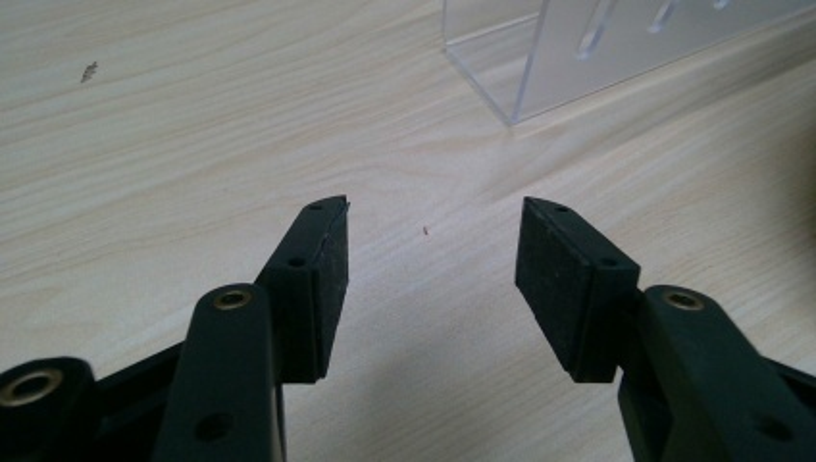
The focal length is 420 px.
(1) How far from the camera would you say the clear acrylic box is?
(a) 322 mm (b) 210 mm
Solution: (b) 210 mm
